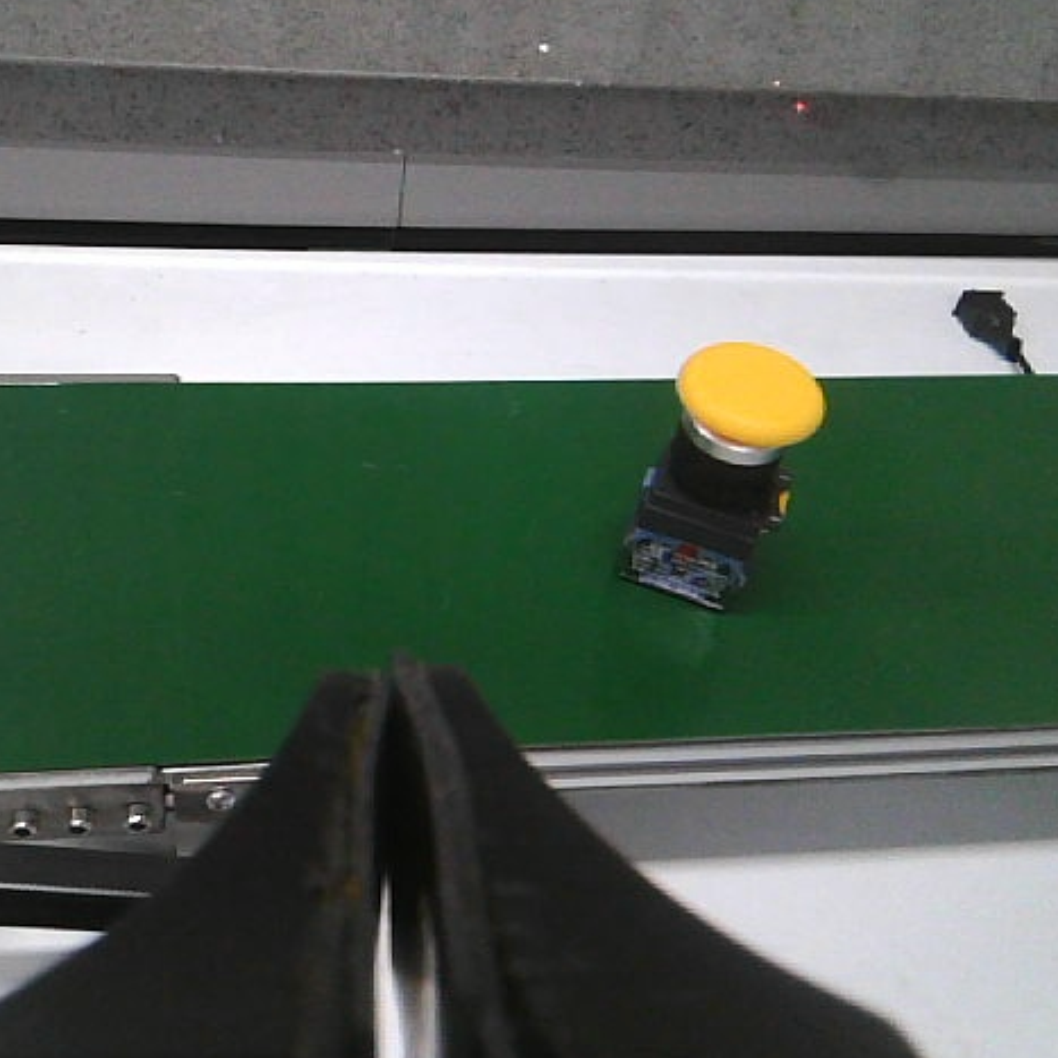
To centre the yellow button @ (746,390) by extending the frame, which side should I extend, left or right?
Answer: Right.
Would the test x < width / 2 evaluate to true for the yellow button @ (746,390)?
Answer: No.
